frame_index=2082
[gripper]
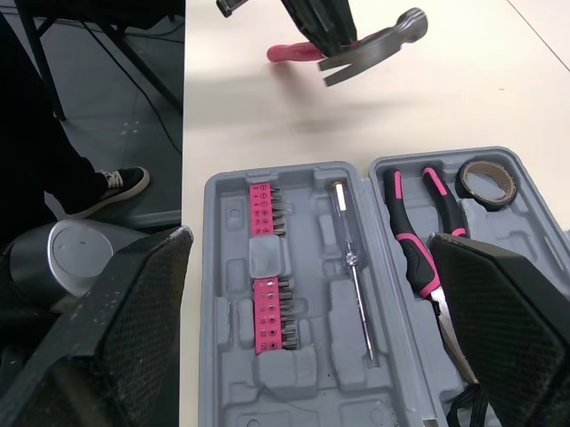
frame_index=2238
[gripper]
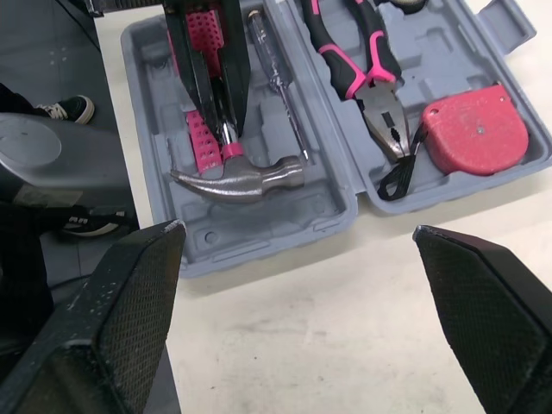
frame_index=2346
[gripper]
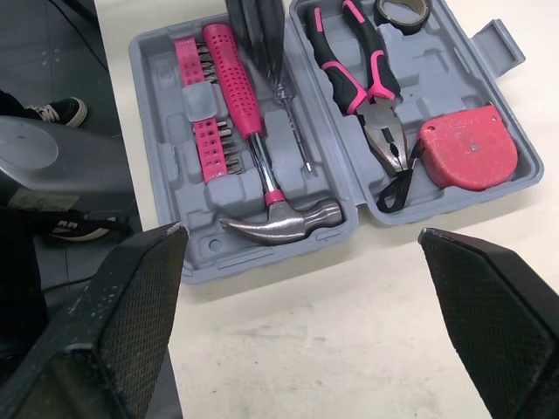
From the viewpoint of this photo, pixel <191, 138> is 24.3 centimeters away.
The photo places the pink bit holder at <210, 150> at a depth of 23.0 centimeters.
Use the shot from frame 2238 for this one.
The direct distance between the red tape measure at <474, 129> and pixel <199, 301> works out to 20.1 centimeters.
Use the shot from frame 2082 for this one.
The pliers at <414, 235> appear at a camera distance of 23.9 centimeters.
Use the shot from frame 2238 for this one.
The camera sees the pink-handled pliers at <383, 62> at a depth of 22.7 centimeters.
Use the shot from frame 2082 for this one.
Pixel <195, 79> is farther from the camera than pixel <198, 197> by 7.8 centimeters.
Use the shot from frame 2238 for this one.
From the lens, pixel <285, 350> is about 19.5 centimeters away.
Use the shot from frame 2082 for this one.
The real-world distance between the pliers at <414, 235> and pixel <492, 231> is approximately 5.9 centimeters.
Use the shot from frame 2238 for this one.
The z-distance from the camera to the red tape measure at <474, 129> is 20.8 centimeters.
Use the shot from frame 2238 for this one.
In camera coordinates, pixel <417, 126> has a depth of 22.1 centimeters.
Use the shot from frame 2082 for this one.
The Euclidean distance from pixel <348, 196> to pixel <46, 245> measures 26.4 centimeters.
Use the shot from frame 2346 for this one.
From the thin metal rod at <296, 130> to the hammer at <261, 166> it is 3.6 centimeters.
